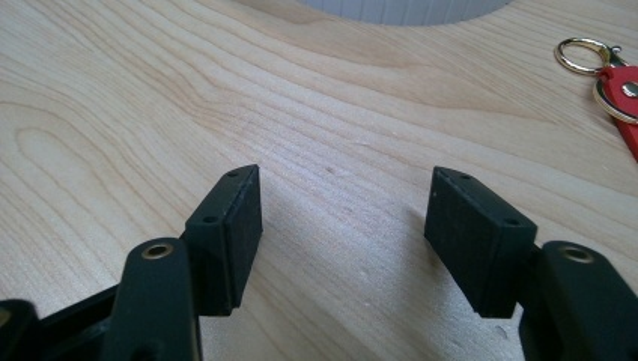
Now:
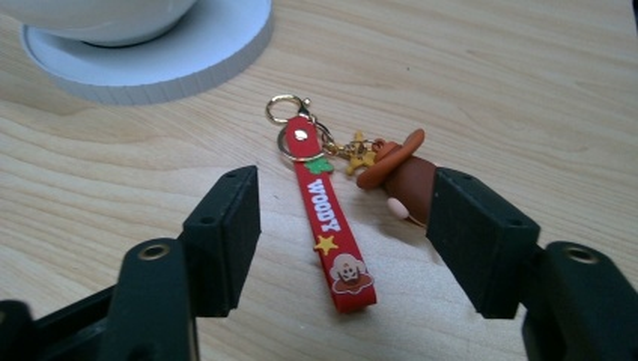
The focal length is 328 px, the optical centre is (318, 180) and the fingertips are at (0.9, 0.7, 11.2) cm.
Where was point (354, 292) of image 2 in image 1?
out of view
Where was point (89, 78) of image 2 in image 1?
out of view
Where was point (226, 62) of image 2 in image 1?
out of view
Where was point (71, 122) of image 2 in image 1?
[308, 33]
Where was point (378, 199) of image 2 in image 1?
out of view
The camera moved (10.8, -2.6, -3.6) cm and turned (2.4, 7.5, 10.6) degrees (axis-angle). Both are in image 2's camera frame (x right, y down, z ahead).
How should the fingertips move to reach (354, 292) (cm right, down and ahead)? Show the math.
Same point in image 1: out of view, so can't triangulate
Depth ≈ 13.1 cm
Right of the camera = (x - centre x) × depth / focal length = (354 - 318) × 13.1 / 328 = 1.4 cm
Down from the camera = (y - centre y) × depth / focal length = (292 - 180) × 13.1 / 328 = 4.5 cm
From the fingertips = (right, down, depth) - fingertips = (1.4, 4.5, 13.1) - (0.9, 0.7, 11.2) = (0.5, 3.8, 1.9) cm
Would closing now pinch that exact spot? no
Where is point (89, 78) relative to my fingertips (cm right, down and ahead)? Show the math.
Same point in image 1: out of view, so can't triangulate
Depth ≈ 19.2 cm
Right of the camera = (x - centre x) × depth / focal length = (89 - 318) × 19.2 / 328 = -13.4 cm
Down from the camera = (y - centre y) × depth / focal length = (78 - 180) × 19.2 / 328 = -6.0 cm
From the fingertips = (right, down, depth) - fingertips = (-13.4, -6.0, 19.2) - (0.9, 0.7, 11.2) = (-14.3, -6.7, 8.0) cm
Would closing now pinch that exact spot? no
